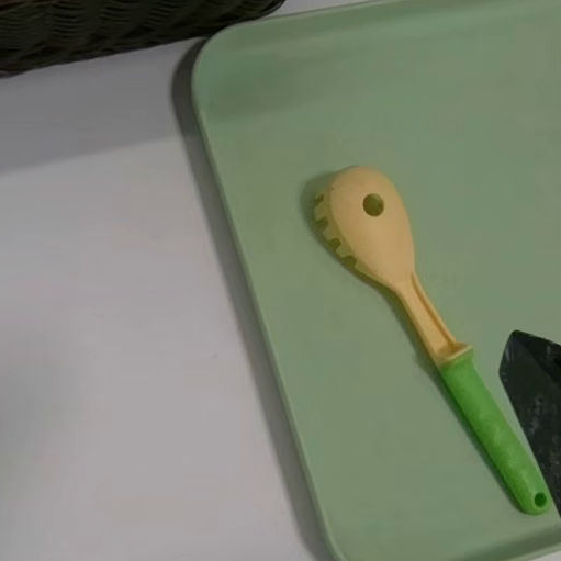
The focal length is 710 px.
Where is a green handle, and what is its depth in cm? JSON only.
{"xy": [503, 446], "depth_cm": 30.4}
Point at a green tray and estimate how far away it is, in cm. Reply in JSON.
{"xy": [503, 89], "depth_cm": 35.2}
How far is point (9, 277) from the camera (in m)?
0.309
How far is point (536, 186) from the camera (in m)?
0.342
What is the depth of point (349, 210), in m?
0.307
